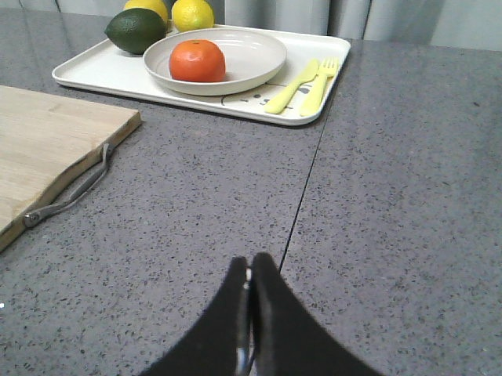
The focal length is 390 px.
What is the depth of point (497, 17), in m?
0.592
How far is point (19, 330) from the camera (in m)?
0.256
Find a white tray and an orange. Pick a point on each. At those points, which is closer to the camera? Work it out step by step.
White tray: pixel (103, 68), depth ≈ 57.3 cm
Orange: pixel (196, 60), depth ≈ 46.9 cm
Depths: 46.9 < 57.3
Closer: orange
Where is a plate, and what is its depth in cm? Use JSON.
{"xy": [255, 55], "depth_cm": 60.7}
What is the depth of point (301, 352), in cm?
6.7
